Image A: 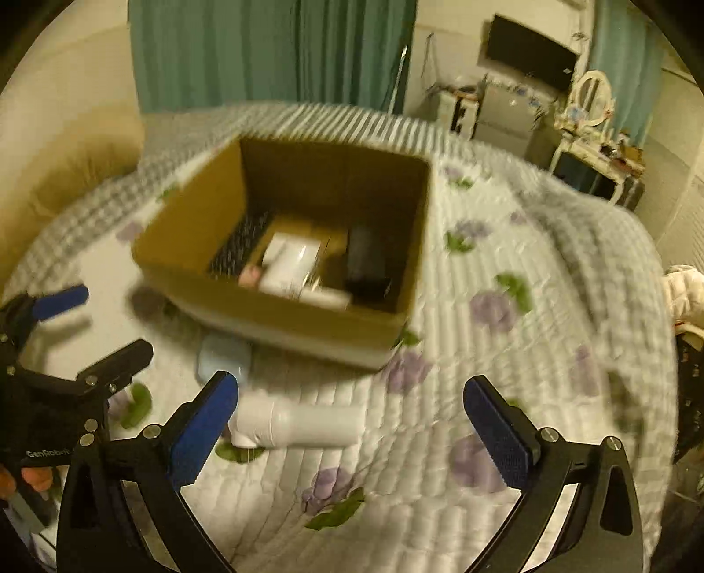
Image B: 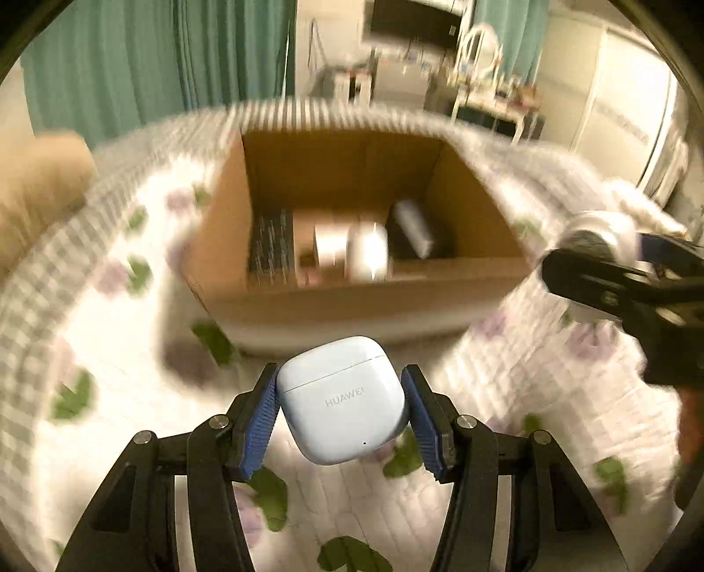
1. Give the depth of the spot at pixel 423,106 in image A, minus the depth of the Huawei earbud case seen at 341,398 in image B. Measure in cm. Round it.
162 centimetres
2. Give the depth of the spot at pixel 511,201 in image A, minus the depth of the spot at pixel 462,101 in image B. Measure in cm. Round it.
-109 centimetres
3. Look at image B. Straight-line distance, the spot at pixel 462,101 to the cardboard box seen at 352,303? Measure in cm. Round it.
Roughly 214 centimetres
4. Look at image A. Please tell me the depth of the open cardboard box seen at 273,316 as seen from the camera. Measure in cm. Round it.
Roughly 17 centimetres
